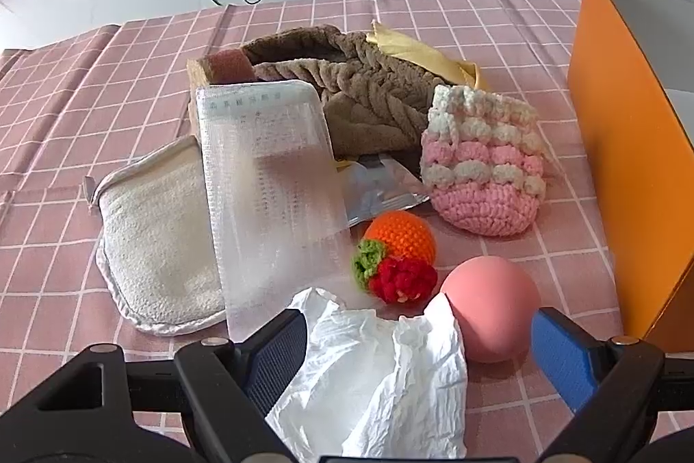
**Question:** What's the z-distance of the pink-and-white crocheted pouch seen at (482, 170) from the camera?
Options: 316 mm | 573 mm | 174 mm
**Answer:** 316 mm

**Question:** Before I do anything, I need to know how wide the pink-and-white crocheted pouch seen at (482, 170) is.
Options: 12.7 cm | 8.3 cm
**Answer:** 8.3 cm

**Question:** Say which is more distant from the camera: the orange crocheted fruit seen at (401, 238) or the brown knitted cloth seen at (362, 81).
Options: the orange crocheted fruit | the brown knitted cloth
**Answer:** the brown knitted cloth

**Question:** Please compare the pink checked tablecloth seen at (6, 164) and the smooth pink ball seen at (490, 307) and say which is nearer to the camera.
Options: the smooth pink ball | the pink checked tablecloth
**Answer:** the smooth pink ball

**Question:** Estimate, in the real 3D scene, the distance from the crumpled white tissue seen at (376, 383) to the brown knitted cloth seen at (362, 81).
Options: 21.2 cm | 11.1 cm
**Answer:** 21.2 cm

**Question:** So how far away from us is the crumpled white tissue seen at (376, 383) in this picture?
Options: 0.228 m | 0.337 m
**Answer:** 0.228 m

